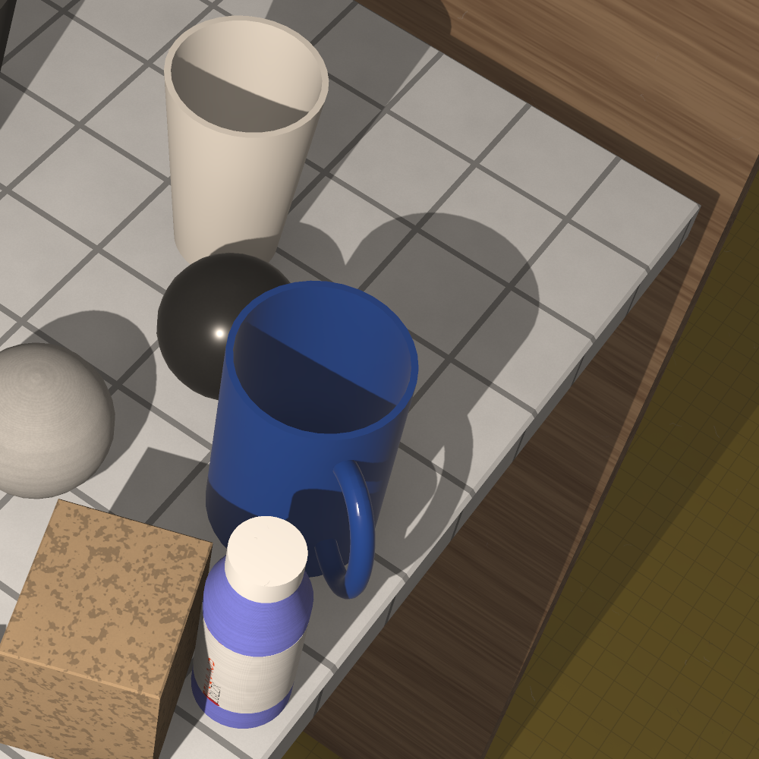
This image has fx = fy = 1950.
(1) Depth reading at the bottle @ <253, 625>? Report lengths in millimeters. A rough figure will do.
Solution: 734
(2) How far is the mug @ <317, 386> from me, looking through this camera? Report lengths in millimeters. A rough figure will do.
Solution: 856
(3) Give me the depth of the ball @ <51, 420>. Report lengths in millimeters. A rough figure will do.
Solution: 802
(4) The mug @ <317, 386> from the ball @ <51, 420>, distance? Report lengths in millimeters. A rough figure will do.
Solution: 121
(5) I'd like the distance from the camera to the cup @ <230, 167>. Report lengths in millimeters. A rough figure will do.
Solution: 854
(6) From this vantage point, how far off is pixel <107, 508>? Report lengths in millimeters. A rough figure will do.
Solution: 852
